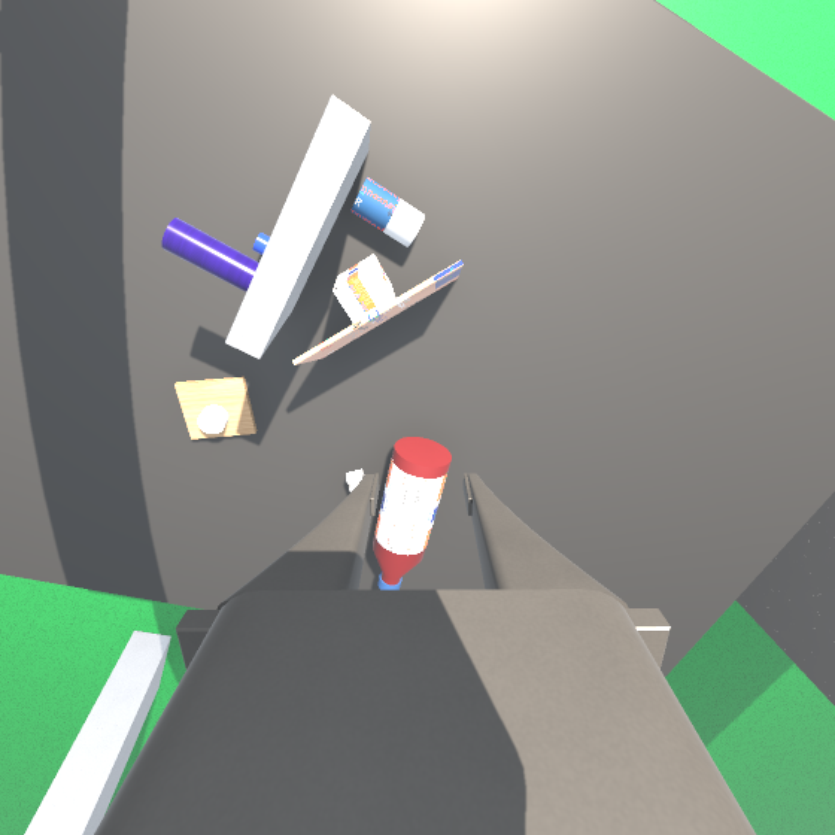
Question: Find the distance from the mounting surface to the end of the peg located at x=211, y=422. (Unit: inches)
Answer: 0.6

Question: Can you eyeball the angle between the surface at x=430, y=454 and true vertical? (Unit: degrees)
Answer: 0

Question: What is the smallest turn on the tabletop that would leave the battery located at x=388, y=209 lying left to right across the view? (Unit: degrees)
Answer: 31

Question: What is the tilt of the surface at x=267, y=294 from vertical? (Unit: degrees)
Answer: 90

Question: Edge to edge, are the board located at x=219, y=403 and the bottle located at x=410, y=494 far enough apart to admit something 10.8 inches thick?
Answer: No.

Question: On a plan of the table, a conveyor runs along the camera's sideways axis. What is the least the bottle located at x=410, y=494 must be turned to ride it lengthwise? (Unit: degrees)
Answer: 78

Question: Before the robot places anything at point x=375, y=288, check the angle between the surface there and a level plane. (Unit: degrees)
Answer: 0

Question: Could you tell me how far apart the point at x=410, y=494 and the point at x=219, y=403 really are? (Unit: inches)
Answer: 9.1

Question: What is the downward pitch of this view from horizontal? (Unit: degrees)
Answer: 63

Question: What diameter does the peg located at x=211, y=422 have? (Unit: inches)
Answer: 1.1

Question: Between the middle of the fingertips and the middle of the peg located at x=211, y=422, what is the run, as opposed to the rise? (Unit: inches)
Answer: 8.8

